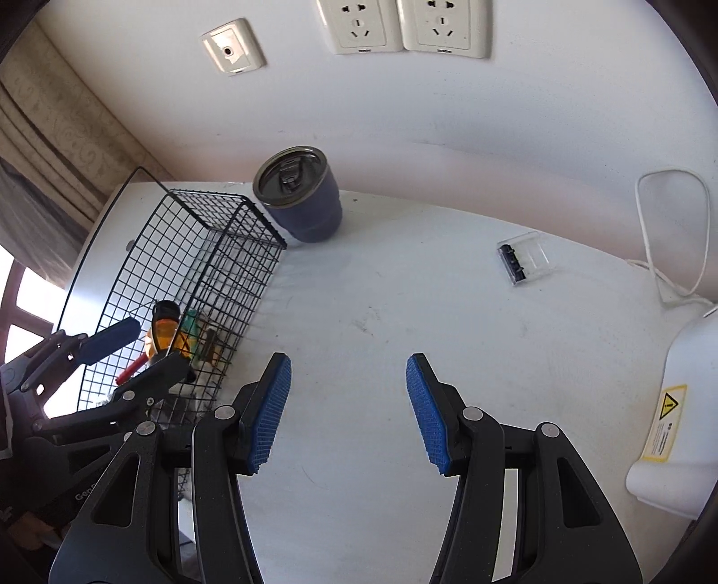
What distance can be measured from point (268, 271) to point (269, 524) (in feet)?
0.881

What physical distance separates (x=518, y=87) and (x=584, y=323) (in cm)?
24.1

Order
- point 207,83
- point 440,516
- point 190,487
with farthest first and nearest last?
1. point 207,83
2. point 190,487
3. point 440,516

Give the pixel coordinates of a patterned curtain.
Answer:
(67, 126)

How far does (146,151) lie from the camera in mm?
523

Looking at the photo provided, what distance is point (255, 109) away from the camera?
34.3 centimetres

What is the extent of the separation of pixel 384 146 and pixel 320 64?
0.480 ft

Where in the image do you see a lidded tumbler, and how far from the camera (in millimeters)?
[300, 192], 213 millimeters

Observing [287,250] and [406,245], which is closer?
[406,245]

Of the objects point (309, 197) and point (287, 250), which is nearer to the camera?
point (309, 197)

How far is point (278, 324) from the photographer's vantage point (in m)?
0.268

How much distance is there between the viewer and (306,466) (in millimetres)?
210

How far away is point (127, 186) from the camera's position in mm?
475

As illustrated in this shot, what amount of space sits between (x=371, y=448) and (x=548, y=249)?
253mm

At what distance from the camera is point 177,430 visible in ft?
0.229

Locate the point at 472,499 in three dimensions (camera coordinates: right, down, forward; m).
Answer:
(0.028, 0.047, 0.045)

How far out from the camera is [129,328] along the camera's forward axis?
0.489 ft

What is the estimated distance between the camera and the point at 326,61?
0.777 ft

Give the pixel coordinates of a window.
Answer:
[27,306]

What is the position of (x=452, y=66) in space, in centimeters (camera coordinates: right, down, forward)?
(10.5, -22.6, 19.6)
